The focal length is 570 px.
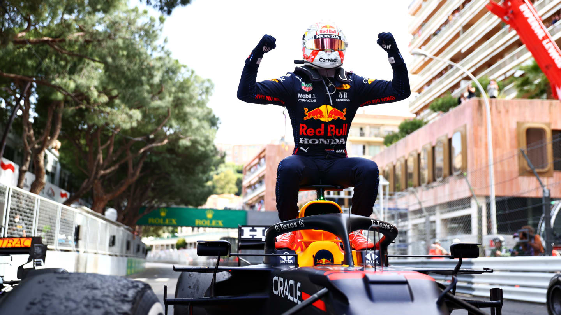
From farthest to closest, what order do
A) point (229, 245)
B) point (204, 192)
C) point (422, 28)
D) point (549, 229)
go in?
point (422, 28), point (204, 192), point (549, 229), point (229, 245)

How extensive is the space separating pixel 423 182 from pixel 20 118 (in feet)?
71.4

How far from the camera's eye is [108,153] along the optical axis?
93.6ft

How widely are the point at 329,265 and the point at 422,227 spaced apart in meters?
19.8

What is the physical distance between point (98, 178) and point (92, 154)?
4.05ft

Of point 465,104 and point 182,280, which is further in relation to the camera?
point 465,104

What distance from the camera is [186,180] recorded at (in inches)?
1524

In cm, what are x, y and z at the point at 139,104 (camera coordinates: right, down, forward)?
(-583, -220, 2372)

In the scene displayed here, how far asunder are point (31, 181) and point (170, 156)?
26.5 feet

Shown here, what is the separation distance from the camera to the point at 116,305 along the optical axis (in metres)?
2.02

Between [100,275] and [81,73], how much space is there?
699 inches

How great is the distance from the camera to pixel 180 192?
39062 millimetres

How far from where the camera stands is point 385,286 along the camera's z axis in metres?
2.28

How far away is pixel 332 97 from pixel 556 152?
21695mm

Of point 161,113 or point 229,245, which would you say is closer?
point 229,245

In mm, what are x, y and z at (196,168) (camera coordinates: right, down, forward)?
(-5530, 735, 37906)

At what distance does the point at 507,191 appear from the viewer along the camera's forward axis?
25.7 meters

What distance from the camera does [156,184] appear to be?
136 feet

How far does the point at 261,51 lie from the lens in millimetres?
4434

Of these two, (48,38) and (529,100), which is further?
(529,100)

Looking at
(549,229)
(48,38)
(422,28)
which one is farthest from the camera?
(422,28)

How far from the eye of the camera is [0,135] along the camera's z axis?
27125mm

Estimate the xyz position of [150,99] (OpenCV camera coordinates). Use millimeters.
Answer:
(-5343, -2372, 23484)
